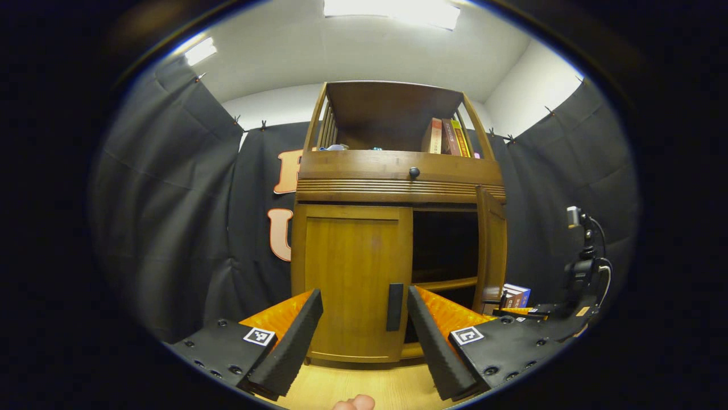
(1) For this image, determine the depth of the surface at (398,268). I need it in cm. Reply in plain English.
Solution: 38.8 cm or so.
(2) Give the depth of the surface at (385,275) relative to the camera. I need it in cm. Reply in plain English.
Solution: The depth is 38.7 cm.
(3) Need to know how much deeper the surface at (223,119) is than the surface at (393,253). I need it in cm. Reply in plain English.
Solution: Approximately 38.0 cm.
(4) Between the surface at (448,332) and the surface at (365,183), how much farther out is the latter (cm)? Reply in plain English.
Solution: by 35.6 cm
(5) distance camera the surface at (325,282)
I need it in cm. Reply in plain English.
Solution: Roughly 38.7 cm.
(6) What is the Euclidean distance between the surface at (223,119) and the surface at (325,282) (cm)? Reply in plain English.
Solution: roughly 123.6 cm
